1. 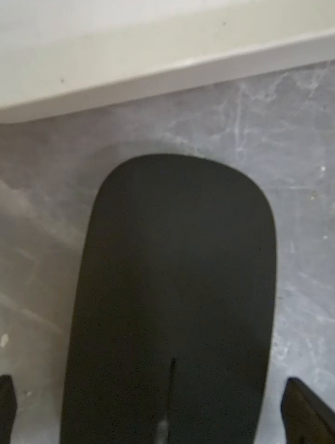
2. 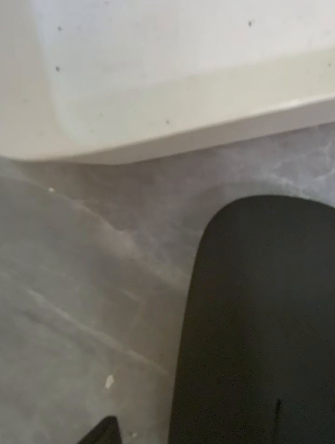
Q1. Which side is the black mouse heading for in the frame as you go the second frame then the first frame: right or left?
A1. Left

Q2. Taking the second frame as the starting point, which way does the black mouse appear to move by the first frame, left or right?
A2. Left

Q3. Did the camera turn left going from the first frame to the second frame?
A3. Yes

